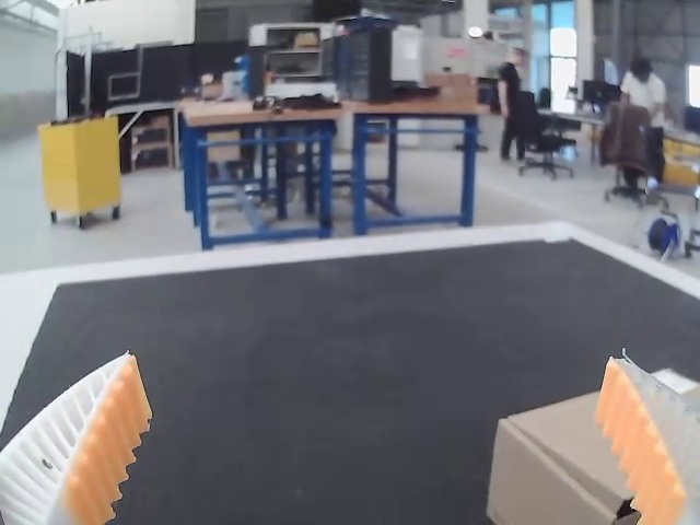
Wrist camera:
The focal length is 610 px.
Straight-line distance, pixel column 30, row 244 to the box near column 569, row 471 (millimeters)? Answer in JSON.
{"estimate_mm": 3945}
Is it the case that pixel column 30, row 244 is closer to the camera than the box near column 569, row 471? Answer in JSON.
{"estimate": false}
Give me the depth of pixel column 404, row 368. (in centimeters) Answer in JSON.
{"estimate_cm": 64.8}
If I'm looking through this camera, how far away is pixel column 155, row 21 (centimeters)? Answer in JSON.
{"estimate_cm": 593.2}
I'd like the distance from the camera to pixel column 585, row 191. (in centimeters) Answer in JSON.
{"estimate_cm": 533.4}
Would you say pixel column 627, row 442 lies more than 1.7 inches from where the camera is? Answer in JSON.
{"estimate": true}
